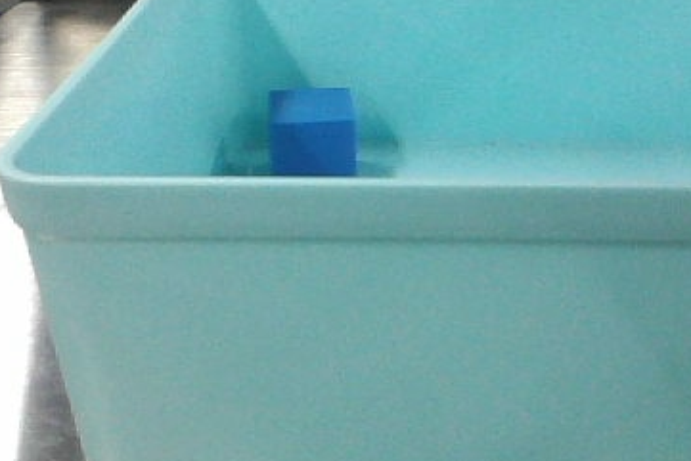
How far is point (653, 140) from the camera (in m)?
0.430
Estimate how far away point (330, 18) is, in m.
0.419
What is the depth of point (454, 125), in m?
0.433
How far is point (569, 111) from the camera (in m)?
0.426
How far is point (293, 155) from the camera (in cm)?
38.0
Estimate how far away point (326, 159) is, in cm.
38.2
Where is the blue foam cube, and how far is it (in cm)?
(314, 131), 37.6 cm
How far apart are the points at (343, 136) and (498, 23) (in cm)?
9.1
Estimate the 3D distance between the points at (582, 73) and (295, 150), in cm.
13.5
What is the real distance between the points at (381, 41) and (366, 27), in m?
0.009
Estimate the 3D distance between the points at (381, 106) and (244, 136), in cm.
6.5
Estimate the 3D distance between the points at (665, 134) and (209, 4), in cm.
21.3
